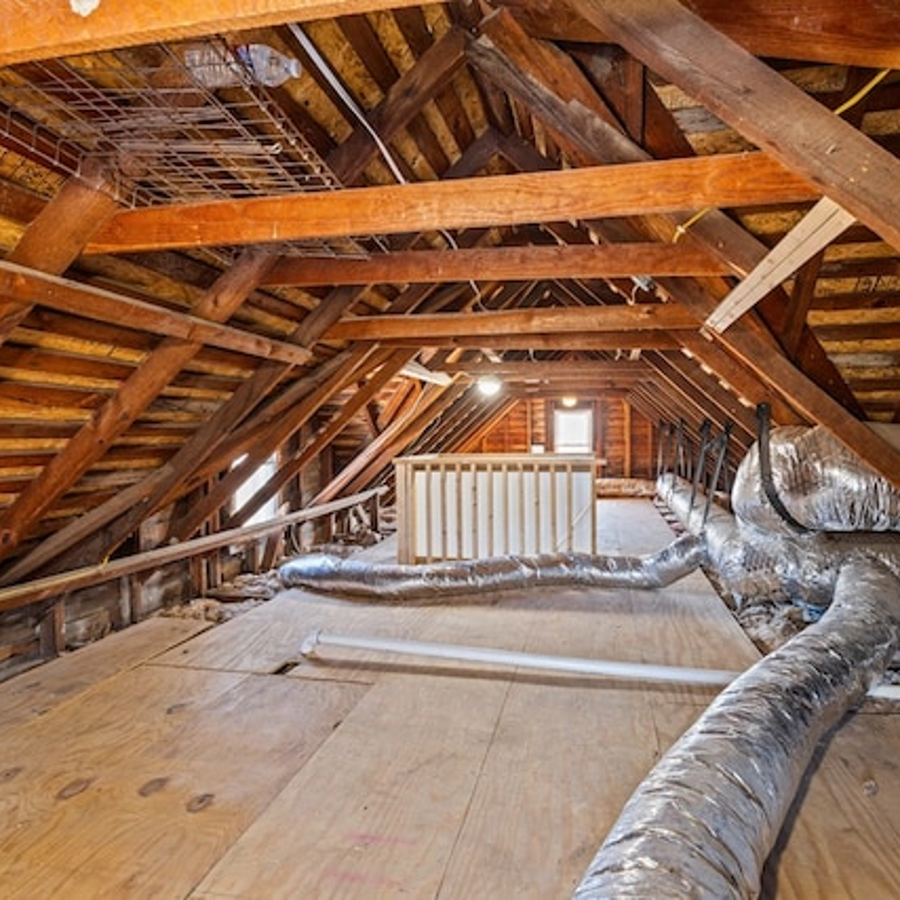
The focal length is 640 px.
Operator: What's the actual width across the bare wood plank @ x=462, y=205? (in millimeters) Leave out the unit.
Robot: 147
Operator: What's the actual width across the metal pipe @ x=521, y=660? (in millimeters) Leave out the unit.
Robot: 54
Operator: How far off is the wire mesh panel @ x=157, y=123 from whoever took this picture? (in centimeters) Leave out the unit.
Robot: 197.7
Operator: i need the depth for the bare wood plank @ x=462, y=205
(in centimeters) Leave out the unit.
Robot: 213.7
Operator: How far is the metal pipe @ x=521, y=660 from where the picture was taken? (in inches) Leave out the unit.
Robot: 109.2
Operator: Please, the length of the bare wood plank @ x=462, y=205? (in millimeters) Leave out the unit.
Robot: 2405
